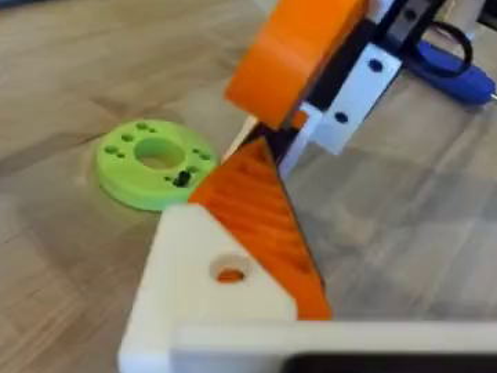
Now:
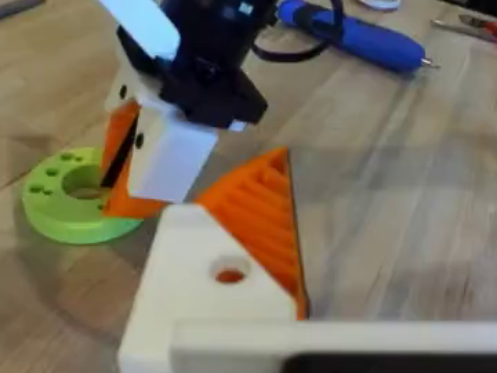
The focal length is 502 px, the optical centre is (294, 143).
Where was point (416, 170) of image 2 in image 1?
[471, 202]
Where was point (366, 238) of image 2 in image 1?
[413, 258]
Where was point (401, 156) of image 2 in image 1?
[457, 186]
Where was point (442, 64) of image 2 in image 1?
out of view
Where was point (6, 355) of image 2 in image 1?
[63, 297]
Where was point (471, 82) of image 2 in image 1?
out of view
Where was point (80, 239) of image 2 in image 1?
[144, 205]
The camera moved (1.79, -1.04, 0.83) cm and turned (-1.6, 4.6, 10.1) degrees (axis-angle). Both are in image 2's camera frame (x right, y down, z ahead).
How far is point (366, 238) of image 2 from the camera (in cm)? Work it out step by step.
In image 1: (413, 258)
Lens distortion: small
With the camera's turn undone = (413, 258) rotated by (1.6, -4.6, -10.1) degrees = (387, 223)
Disparity in x = 387 − 366 = 21 px
Pixels from centre = 387 − 294 = 93 px
Depth = (focal length × move right − pixels from centre × move ahead) / disparity = (502 × 1.79 − 93 × 0.83) / 21 = (898.58 − 77.19) / 21 = 821.39 / 21 = 39.1 cm
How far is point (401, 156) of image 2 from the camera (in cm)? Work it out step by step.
In image 1: (457, 186)
Lens distortion: small
With the camera's turn undone = (457, 186) rotated by (1.6, -4.6, -10.1) degrees = (417, 146)
Disparity in x = 417 − 401 = 16 px
Pixels from centre = 417 − 294 = 123 px
Depth = (focal length × move right − pixels from centre × move ahead) / disparity = (502 × 1.79 − 123 × 0.83) / 16 = (898.58 − 102.09) / 16 = 796.49 / 16 = 49.8 cm
